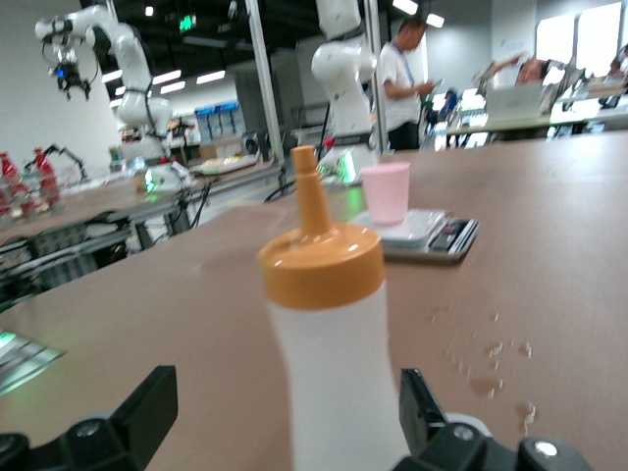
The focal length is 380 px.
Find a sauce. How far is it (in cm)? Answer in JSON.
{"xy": [330, 343], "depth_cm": 15.5}
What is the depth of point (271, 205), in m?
1.034
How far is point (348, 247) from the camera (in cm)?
15.0
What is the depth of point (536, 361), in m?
0.304
